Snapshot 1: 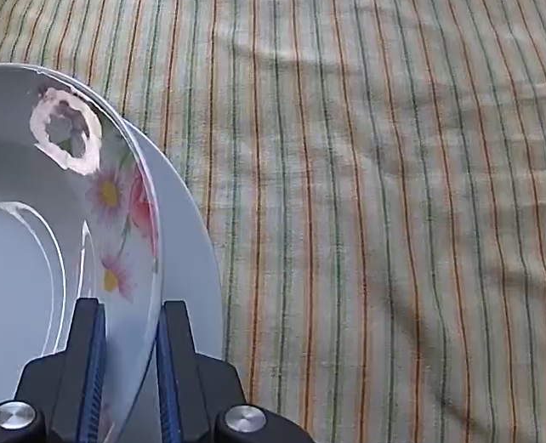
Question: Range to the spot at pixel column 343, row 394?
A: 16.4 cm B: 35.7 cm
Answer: A

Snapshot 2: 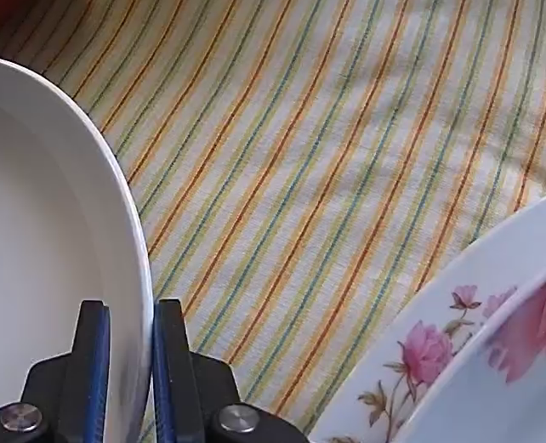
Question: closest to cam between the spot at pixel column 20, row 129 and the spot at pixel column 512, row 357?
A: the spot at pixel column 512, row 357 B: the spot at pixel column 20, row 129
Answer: A

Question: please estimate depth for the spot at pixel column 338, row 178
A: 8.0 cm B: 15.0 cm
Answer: B

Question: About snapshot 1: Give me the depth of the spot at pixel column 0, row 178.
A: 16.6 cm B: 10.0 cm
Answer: A

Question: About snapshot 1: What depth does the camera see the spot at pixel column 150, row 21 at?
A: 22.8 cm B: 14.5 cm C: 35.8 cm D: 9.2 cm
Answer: A

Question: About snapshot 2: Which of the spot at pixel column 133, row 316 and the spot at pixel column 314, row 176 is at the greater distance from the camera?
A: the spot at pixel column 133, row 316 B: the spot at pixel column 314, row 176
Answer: B

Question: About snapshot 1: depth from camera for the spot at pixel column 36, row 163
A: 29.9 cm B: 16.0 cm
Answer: B

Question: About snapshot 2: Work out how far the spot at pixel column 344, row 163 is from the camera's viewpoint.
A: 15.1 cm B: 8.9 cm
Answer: A

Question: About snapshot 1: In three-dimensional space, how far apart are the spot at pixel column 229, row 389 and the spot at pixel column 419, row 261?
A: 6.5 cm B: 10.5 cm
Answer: B

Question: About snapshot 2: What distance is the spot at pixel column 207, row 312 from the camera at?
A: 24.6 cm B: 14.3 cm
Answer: B

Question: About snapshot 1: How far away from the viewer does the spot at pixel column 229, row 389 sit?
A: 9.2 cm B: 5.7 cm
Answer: A

